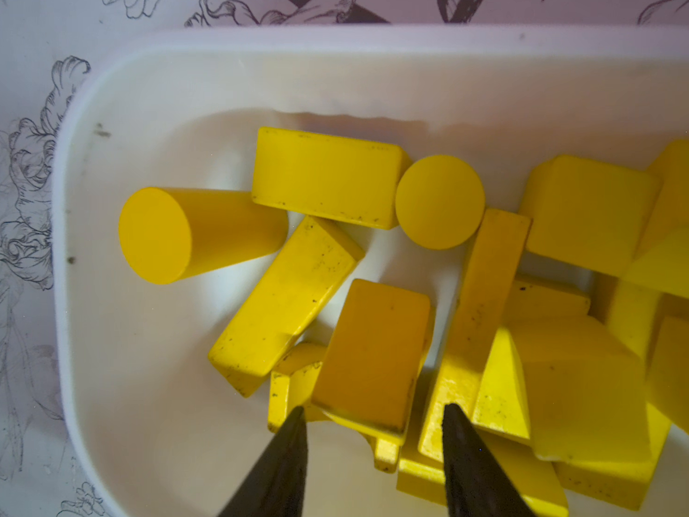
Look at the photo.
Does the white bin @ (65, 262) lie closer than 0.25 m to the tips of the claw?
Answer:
yes
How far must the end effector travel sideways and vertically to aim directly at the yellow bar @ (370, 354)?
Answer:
0.002 m left, then 0.015 m up
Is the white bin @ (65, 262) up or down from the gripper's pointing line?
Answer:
up
